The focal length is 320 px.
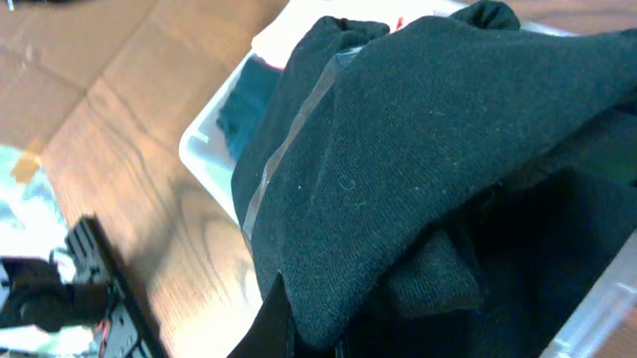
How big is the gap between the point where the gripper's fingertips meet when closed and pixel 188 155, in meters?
0.315

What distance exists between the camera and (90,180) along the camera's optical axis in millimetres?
679

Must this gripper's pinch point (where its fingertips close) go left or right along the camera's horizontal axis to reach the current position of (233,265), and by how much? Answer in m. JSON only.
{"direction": "left", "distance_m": 0.115}

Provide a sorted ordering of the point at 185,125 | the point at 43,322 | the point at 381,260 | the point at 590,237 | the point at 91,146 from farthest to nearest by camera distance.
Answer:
the point at 91,146
the point at 185,125
the point at 43,322
the point at 590,237
the point at 381,260

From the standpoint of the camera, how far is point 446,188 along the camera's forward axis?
0.229ft

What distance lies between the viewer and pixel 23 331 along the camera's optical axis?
38.3 centimetres

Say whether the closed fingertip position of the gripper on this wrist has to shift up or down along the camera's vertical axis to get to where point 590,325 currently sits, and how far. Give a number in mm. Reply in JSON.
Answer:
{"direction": "down", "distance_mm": 47}

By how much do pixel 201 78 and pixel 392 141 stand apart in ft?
2.065

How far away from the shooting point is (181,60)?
0.683m

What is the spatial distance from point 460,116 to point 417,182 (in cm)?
1.9

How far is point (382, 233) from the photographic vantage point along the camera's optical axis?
0.070m

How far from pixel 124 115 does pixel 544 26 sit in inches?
30.11

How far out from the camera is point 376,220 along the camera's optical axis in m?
0.072

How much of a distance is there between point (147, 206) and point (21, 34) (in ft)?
1.703

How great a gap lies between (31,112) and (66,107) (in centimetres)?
7.0

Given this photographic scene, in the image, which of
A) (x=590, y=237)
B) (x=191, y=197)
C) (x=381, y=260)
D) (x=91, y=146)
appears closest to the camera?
(x=381, y=260)

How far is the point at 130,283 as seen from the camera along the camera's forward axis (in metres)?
0.526

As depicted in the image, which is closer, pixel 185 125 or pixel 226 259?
pixel 226 259

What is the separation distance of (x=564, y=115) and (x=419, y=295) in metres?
0.050

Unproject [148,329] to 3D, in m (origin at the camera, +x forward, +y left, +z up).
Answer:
(0.472, 0.246, -0.225)

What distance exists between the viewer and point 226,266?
0.456m

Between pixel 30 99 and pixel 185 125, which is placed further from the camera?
pixel 30 99

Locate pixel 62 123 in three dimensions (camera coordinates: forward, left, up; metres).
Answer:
(0.824, 0.653, 0.138)

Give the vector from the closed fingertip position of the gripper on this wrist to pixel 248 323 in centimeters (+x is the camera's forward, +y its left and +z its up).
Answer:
(31.7, 8.6, -15.2)

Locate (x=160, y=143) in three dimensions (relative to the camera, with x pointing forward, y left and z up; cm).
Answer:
(61.6, 29.6, 6.5)

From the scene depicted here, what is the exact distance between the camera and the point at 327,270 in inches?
2.79
